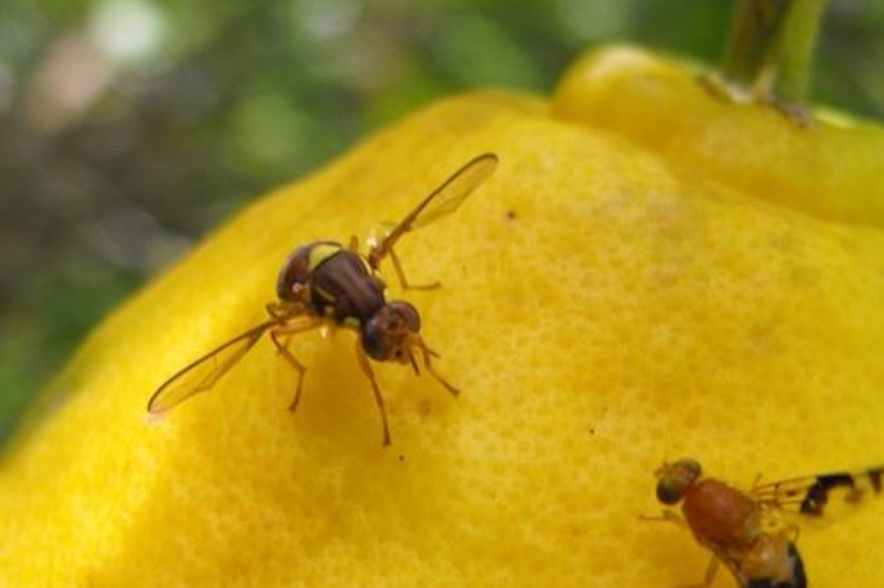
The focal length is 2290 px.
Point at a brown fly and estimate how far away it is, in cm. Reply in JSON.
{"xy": [341, 301], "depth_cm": 6.6}
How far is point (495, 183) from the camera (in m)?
0.070
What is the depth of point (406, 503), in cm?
6.4
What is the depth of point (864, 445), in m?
0.067
